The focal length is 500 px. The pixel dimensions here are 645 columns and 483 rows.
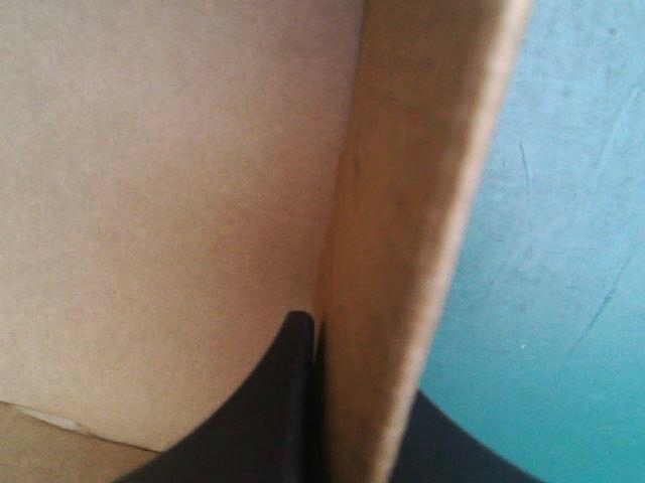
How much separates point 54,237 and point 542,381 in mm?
168

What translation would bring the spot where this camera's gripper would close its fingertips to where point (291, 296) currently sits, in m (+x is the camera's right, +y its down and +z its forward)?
(-0.011, -0.006, 0.041)

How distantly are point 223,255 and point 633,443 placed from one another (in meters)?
0.155

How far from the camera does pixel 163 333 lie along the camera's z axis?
0.550 feet

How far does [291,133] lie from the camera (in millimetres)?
151

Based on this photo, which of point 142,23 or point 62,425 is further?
point 62,425

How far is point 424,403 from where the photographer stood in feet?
0.266

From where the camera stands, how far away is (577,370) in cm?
16.8

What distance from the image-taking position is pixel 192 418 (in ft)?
0.571

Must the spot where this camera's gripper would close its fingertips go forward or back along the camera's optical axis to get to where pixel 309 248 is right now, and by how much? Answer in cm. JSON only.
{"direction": "forward", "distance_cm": 3.7}

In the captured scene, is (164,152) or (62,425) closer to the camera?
(164,152)

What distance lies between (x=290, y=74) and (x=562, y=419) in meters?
0.147

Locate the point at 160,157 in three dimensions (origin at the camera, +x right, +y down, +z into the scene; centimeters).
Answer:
(-5.0, -1.9, 15.4)

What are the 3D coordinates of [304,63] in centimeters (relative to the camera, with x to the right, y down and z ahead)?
(-0.5, -4.5, 14.7)

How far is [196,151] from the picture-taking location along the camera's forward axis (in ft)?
0.504

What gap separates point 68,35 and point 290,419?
0.426 ft

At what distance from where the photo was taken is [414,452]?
6.7cm

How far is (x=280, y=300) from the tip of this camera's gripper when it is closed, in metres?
0.044

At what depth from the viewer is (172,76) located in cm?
14.9

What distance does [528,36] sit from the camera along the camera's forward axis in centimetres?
14.4

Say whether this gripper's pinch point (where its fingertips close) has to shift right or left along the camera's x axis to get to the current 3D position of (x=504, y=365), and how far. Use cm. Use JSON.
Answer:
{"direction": "right", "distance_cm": 6.0}

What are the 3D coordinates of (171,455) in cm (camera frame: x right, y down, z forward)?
(-1.9, 3.0, 6.4)

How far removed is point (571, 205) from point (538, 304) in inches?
1.32

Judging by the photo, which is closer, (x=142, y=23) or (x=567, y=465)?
(x=142, y=23)
